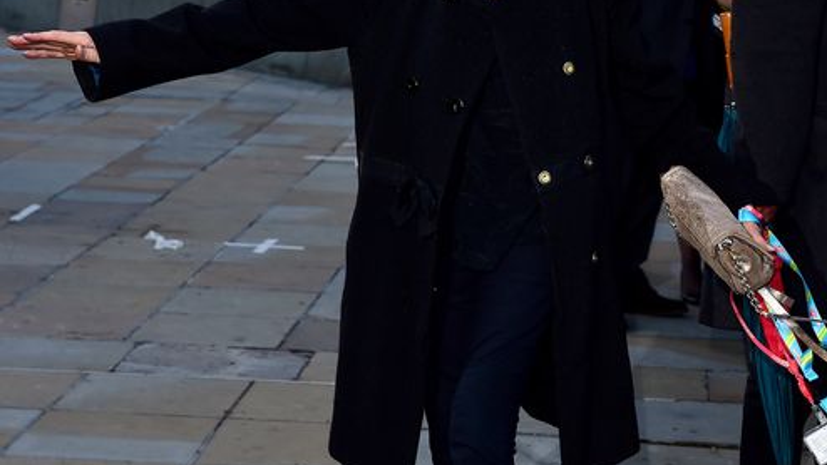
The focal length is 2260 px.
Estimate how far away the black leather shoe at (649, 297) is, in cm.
807.0
